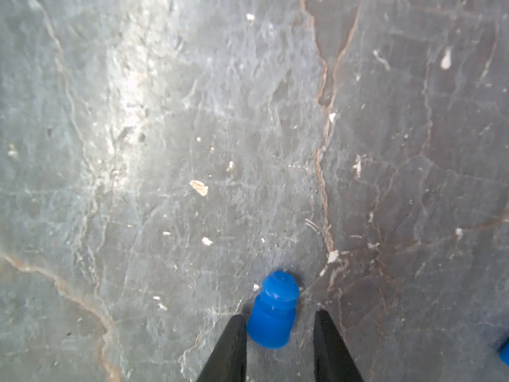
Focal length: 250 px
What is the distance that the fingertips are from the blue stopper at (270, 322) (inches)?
approximately 0.3 in
